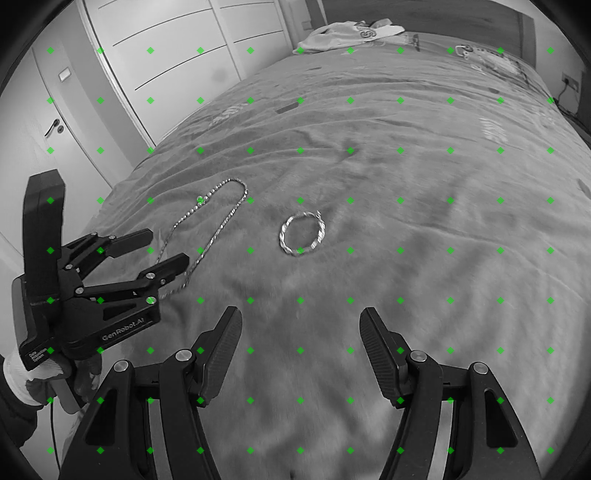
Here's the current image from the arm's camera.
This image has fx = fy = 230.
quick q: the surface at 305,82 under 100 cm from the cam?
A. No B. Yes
B
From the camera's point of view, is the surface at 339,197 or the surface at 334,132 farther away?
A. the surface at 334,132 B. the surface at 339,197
A
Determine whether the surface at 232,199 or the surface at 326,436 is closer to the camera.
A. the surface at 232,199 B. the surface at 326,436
B
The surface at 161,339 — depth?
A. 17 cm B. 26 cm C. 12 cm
A
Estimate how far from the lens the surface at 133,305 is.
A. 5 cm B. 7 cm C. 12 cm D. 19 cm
C
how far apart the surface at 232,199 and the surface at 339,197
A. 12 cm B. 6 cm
A
